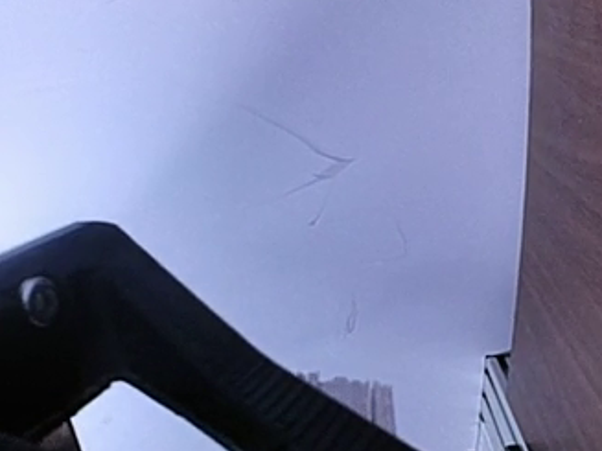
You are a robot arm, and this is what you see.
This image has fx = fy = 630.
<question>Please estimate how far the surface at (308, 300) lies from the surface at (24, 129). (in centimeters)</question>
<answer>Estimated: 30.8 centimeters.</answer>
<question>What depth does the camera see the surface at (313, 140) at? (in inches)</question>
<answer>Looks like 20.8 inches.</answer>
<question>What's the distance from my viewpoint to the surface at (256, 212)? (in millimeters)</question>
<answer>Close to 554 millimeters.</answer>
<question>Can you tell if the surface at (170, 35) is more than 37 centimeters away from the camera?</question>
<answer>Yes</answer>
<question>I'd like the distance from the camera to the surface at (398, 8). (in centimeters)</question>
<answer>47.8 centimeters or so.</answer>
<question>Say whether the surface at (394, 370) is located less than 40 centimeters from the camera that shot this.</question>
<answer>No</answer>
